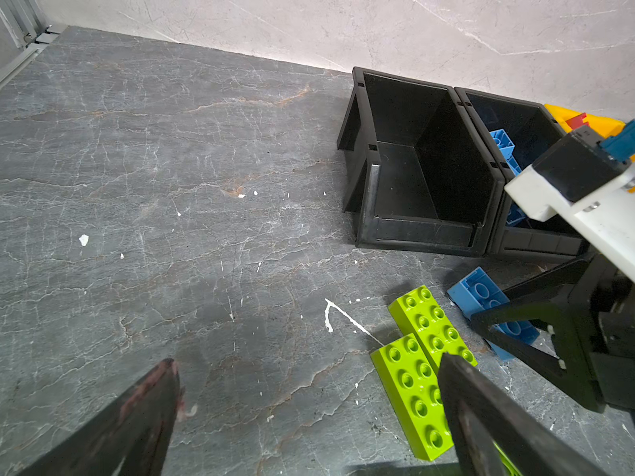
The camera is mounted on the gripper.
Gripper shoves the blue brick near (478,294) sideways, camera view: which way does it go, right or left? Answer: right
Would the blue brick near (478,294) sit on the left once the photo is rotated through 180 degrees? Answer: yes
